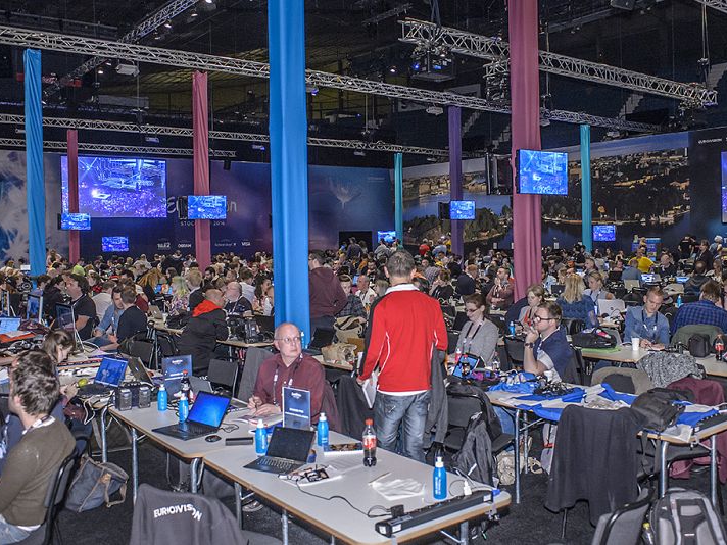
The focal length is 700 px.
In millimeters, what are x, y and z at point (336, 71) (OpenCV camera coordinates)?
(-954, -7071, 24759)

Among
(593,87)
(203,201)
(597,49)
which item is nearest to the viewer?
(203,201)

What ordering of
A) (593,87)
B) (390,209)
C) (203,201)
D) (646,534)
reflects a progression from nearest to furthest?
(646,534)
(203,201)
(593,87)
(390,209)

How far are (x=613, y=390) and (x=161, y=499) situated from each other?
3.61 m

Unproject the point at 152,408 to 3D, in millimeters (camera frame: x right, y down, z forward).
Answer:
(-1604, 1037, 5358)

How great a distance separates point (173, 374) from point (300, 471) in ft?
7.70

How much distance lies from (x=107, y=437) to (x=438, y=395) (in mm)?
3243

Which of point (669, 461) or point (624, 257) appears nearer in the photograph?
point (669, 461)

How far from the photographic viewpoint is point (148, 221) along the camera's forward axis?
85.1 ft

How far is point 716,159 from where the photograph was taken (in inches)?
816

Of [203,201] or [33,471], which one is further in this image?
[203,201]

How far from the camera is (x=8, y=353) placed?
7949 millimetres

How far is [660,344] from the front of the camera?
714 centimetres

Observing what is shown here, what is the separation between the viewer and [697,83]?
2017 cm

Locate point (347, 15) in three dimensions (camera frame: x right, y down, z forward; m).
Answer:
(-0.40, -6.45, 17.64)

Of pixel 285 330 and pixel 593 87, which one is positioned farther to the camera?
pixel 593 87

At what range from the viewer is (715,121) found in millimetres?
21407

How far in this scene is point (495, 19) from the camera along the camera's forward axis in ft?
52.6

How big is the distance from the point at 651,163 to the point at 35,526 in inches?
884

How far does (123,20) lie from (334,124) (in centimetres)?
1047

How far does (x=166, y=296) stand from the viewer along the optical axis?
13.0m

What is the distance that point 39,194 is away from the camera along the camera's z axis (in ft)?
46.6

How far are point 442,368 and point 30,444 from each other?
2.74 m
